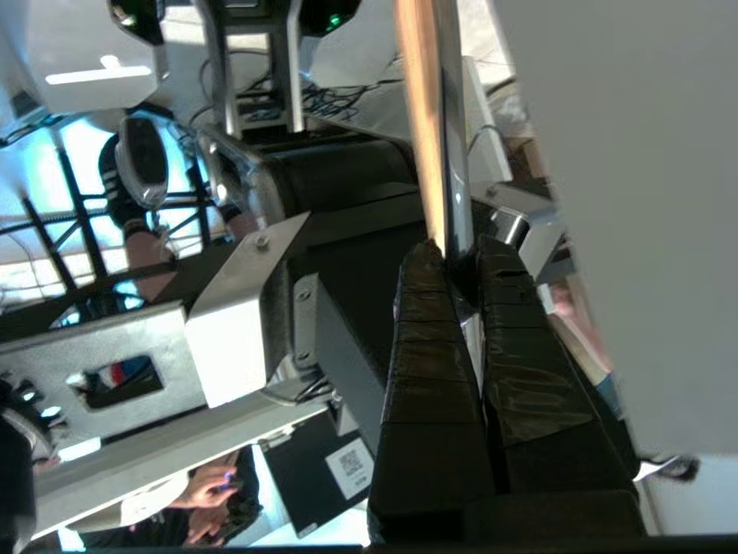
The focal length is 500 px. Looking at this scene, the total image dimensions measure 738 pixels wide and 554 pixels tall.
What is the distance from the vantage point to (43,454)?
1.198ft

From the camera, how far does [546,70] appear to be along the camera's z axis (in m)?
0.19

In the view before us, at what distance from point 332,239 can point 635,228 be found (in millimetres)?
252

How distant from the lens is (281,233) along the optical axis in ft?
1.29

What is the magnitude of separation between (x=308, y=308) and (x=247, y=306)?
0.05 m

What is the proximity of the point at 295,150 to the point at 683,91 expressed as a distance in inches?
16.46

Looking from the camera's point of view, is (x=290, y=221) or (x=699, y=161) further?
(x=290, y=221)

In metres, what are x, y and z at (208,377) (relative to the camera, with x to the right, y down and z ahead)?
(-0.128, 0.081, 0.414)

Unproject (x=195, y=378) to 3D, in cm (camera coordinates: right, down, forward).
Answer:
(-13.9, 8.1, 41.3)

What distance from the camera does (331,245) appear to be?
39.4cm

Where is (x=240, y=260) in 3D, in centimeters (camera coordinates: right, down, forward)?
(-9.4, -1.2, 37.7)

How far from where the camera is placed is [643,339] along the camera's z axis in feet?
0.59

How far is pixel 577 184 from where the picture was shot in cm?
19.1

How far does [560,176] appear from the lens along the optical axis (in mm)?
195

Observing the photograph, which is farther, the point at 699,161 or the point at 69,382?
the point at 69,382

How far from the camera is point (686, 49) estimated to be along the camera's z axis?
15.0 cm

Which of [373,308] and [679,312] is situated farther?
[373,308]

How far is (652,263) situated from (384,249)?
0.24m

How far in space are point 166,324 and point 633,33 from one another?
0.32m

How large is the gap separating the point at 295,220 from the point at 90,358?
0.565 ft

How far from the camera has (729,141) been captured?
0.482 feet
